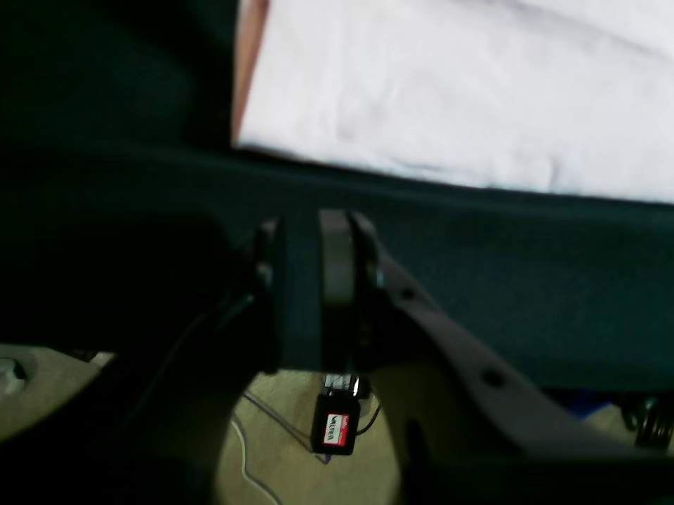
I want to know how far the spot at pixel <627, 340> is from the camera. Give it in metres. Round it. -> Around 0.19m.
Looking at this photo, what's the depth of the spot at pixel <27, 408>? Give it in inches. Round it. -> Around 32in.
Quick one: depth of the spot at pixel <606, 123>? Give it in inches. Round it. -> Around 7in.
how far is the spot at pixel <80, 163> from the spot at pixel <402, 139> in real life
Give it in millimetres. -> Around 125mm.
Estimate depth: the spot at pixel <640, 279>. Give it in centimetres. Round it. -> Around 19cm.
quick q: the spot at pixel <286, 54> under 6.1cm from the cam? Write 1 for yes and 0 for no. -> 0
